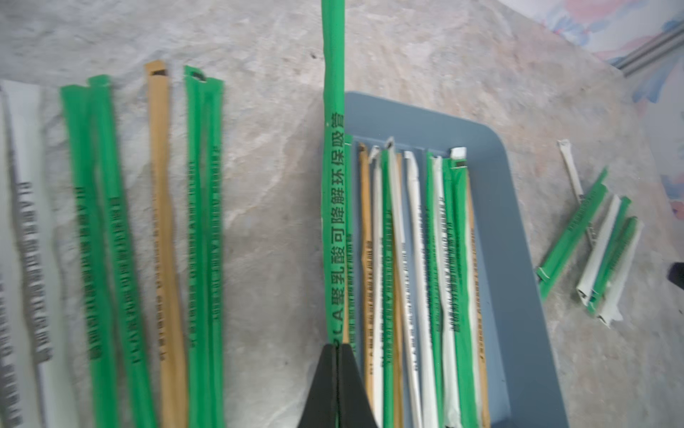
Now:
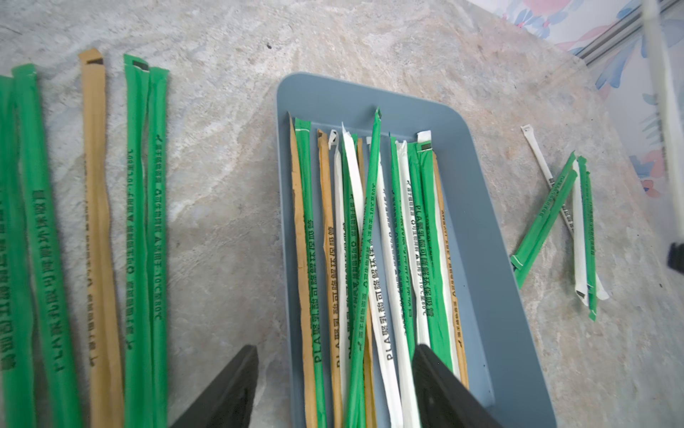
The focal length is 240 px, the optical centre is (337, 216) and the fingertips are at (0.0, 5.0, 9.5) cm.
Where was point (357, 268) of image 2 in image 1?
[392, 282]
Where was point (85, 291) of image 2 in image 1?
[154, 292]
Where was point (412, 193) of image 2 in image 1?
[444, 210]
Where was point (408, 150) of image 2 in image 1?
[442, 166]
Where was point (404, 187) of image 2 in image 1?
[437, 203]
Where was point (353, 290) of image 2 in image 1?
[388, 303]
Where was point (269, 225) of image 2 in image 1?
[311, 236]
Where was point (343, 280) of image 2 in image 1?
[379, 292]
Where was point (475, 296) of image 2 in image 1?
[499, 312]
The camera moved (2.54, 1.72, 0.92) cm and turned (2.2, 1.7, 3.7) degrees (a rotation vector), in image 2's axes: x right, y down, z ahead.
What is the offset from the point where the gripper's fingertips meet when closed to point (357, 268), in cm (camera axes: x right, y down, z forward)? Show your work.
Same point in image 1: (392, 282)
Lens distortion: small
Corrected for the turn = (392, 282) rotated by (-2.2, -1.7, -3.7) degrees = (390, 288)
Parallax in x = 390 − 357 = 33 px
Pixels from centre = 390 − 337 = 53 px
Depth = (focal length × move right − pixels from centre × move ahead) ÷ parallax = (240 × 2.54 − 53 × 0.92) ÷ 33 = (609.6 − 48.76) ÷ 33 = 560.84 ÷ 33 = 17.0 cm
Right of the camera ≈ 1.4 cm
Down from the camera ≈ 3.4 cm
From the fingertips = (right, down, depth) − fingertips = (1.4, 3.4, 17.0) − (0.0, 5.0, 9.5) = (1.4, -1.6, 7.5) cm
If I closed now, would that point be between the fingertips? no
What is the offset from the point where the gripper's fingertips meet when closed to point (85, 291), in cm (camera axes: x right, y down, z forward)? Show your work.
Same point in image 1: (154, 292)
Lens distortion: small
Corrected for the turn = (154, 292) rotated by (-2.2, -1.7, -3.7) degrees = (146, 317)
Parallax in x = 146 − 85 = 61 px
Pixels from centre = 146 − 337 = -191 px
Depth = (focal length × move right − pixels from centre × move ahead) ÷ parallax = (240 × 2.54 − (-191) × 0.92) ÷ 61 = (609.6 − (-175.72)) ÷ 61 = 785.32 ÷ 61 = 12.9 cm
Right of the camera ≈ -13.6 cm
Down from the camera ≈ 3.7 cm
From the fingertips = (right, down, depth) − fingertips = (-13.6, 3.7, 12.9) − (0.0, 5.0, 9.5) = (-13.6, -1.3, 3.4) cm
If I closed now, would that point be between the fingertips? no
